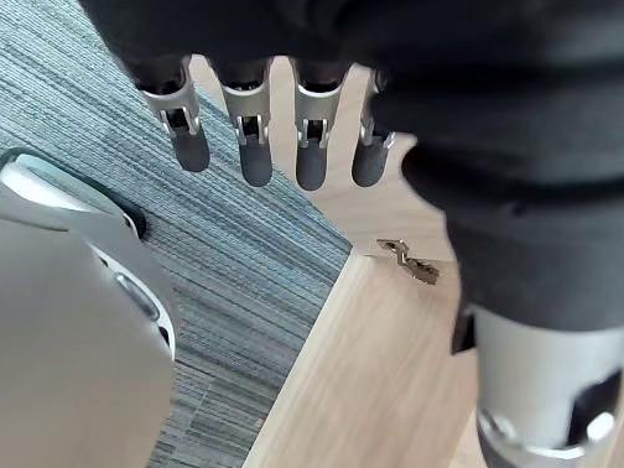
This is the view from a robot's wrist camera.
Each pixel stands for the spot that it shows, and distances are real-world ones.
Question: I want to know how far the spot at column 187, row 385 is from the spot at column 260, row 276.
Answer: 202 millimeters

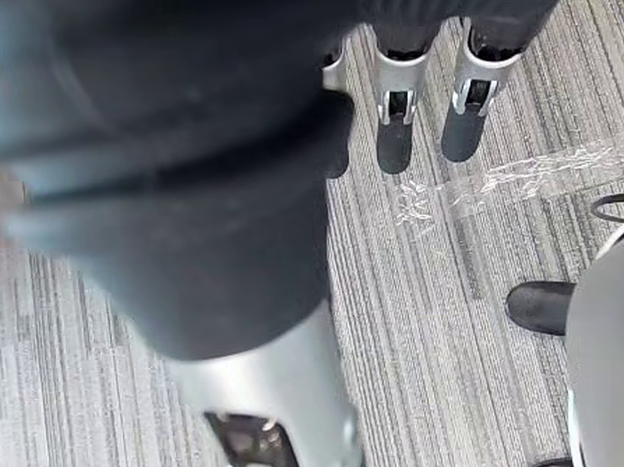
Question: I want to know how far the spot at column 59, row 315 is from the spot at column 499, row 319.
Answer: 791 millimeters

